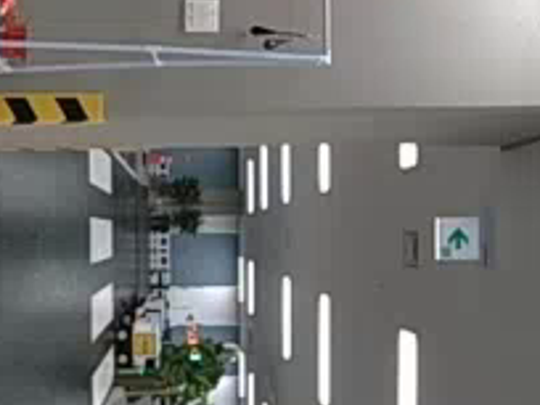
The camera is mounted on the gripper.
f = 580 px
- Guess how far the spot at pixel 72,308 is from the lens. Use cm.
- Approx. 537cm.
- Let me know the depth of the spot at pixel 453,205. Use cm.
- Approx. 362cm.
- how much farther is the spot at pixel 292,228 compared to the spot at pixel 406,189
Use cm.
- Approx. 419cm.
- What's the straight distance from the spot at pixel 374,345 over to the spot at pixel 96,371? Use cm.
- Approx. 365cm.
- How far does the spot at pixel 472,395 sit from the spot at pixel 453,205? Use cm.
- Approx. 109cm.
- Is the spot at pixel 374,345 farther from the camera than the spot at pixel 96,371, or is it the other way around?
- The spot at pixel 96,371.
